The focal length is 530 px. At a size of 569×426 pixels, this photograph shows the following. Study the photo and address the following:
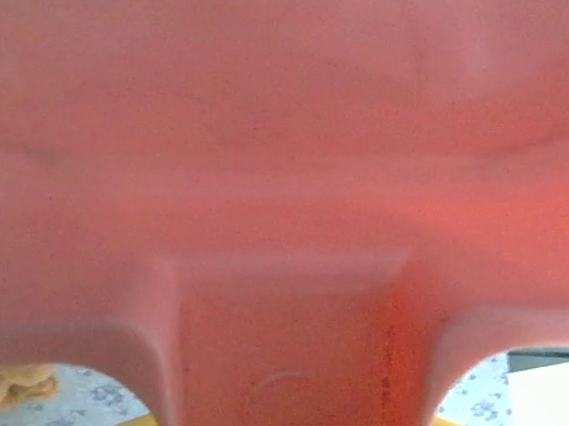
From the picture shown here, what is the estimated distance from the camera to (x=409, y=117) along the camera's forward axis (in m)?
0.075

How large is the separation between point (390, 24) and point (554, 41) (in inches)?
0.92

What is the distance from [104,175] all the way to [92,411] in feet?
2.782

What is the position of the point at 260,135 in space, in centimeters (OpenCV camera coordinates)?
(-0.3, -1.1, 7.5)

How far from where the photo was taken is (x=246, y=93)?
0.073 meters

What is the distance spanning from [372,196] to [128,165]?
3.4cm

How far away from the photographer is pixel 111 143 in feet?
0.241

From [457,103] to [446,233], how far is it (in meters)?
0.022

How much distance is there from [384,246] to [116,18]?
0.046 metres

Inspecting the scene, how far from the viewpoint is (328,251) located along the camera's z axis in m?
0.060

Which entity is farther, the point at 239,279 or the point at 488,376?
the point at 488,376

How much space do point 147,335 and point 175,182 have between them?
2.7 cm

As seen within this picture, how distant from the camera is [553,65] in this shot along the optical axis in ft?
0.244

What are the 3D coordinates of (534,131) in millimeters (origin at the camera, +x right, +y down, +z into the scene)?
(35, -12, 75)

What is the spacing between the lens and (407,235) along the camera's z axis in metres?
0.063

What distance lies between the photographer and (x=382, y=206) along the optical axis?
0.068m

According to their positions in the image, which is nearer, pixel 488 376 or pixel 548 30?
pixel 548 30

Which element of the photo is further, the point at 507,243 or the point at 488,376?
the point at 488,376

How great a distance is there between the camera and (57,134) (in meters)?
0.073

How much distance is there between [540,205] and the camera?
6.9 centimetres

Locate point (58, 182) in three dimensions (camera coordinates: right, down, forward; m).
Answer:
(-0.031, -0.004, 0.071)
